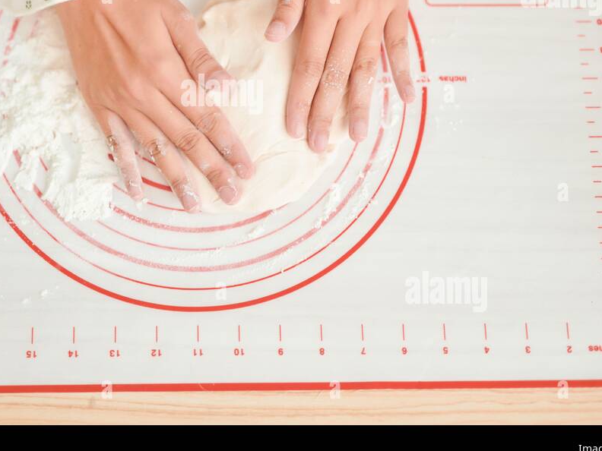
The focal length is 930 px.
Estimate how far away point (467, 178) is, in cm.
59.3
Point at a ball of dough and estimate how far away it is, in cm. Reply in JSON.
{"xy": [261, 105], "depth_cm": 57.7}
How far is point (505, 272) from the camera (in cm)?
57.8
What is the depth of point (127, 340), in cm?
56.4
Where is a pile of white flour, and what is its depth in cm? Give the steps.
Position in the image: (39, 127)
Endpoints: (5, 59), (84, 219)
Size in the image = √((84 − 5)² + (219 − 59)²) = 178 px
Physical size ≈ 11.4 cm
Depth = focal length × physical size / size in the image = 930 × 11.4 / 178 = 59.6 cm
